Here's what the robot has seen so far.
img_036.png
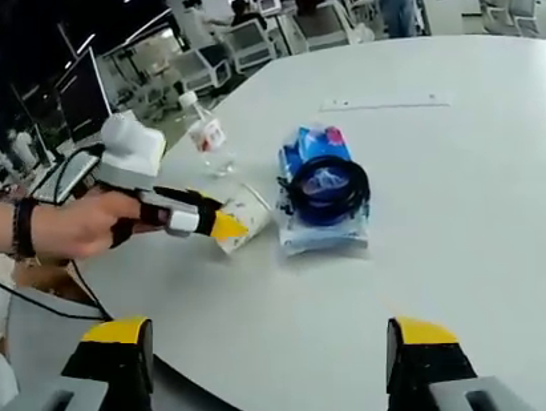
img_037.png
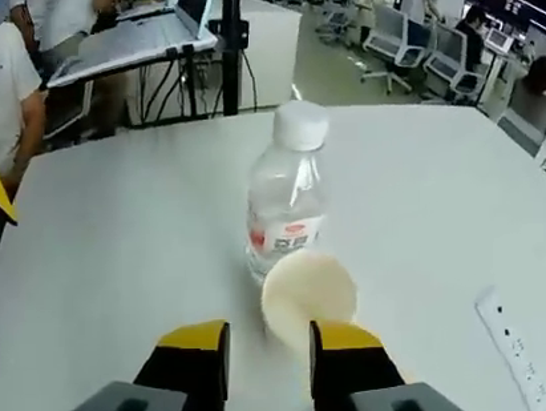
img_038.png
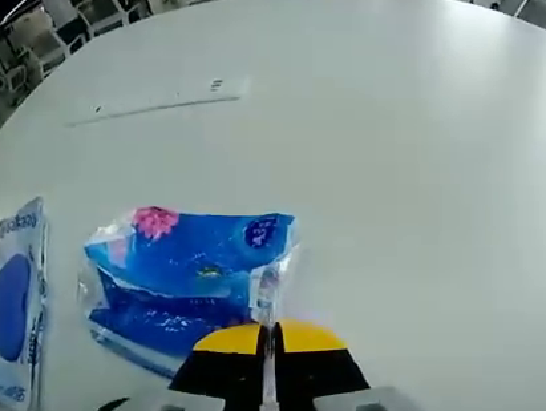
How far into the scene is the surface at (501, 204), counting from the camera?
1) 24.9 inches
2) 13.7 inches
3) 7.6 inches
3) 7.6 inches
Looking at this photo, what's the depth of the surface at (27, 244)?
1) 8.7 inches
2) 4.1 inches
1) 8.7 inches
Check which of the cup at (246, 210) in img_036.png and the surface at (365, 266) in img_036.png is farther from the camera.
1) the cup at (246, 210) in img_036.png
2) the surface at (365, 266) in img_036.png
1) the cup at (246, 210) in img_036.png
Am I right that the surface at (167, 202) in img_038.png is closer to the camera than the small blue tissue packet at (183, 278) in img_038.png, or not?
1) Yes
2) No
2) No
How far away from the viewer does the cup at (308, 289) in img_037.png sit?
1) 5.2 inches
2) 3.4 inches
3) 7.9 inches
3) 7.9 inches
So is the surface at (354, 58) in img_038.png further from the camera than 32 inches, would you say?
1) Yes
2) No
2) No
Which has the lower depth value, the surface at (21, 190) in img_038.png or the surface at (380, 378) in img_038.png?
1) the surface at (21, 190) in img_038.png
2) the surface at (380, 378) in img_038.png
2) the surface at (380, 378) in img_038.png
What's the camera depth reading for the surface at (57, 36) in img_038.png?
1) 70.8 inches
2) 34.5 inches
1) 70.8 inches
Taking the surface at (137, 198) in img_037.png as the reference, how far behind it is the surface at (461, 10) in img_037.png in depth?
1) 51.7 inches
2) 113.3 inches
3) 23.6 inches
2) 113.3 inches
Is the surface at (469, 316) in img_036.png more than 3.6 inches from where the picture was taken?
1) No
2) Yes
2) Yes
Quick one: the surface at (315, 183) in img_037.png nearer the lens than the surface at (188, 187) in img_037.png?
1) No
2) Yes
2) Yes
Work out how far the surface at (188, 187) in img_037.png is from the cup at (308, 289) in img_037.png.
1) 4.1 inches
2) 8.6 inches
2) 8.6 inches
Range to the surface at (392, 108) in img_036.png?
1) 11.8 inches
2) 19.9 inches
2) 19.9 inches
